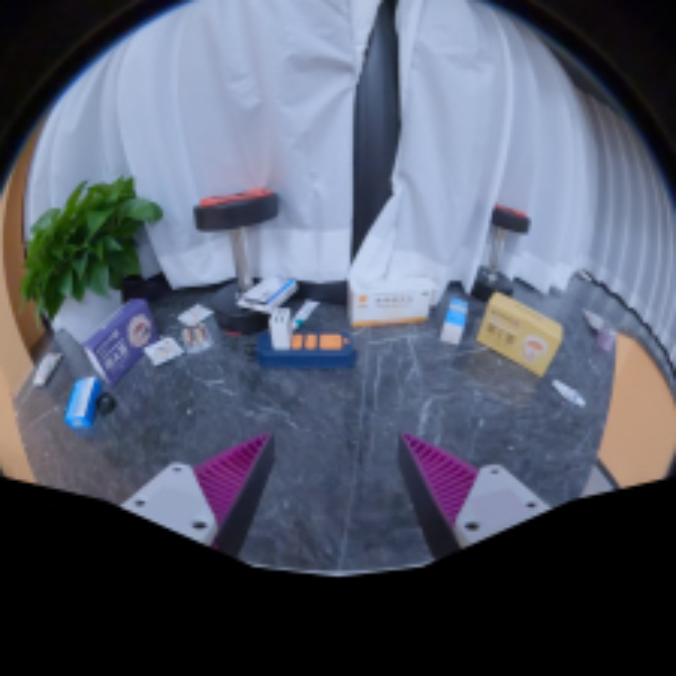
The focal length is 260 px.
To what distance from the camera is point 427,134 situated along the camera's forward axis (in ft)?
1.188

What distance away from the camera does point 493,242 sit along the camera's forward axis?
2.039ft

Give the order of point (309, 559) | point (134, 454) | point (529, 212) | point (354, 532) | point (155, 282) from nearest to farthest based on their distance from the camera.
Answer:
point (309, 559) → point (354, 532) → point (134, 454) → point (529, 212) → point (155, 282)

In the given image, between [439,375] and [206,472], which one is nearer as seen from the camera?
[206,472]

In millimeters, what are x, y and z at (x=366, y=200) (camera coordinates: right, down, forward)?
(55, -264, 463)

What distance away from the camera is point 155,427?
12.50 inches

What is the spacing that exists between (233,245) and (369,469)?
0.446 metres

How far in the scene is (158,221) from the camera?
17.16 inches

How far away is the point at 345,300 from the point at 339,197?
0.760ft

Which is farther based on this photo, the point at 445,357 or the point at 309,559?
the point at 445,357

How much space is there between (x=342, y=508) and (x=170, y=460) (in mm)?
239

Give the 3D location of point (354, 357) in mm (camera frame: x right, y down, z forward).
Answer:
(27, 35, 446)

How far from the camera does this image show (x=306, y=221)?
48.4 centimetres

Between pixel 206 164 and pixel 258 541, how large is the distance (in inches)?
24.33

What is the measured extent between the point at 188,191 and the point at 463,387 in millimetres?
652

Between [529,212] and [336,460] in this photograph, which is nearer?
[336,460]

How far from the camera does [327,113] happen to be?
326 mm

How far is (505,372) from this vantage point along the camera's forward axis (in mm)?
430

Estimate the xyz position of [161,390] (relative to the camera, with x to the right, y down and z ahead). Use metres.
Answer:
(-0.308, 0.094, 0.377)

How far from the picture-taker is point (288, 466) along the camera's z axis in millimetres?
295

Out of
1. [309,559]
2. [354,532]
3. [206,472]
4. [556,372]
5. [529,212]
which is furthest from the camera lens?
[529,212]

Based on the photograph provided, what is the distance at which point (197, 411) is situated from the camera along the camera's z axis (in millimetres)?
353

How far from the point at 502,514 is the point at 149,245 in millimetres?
784
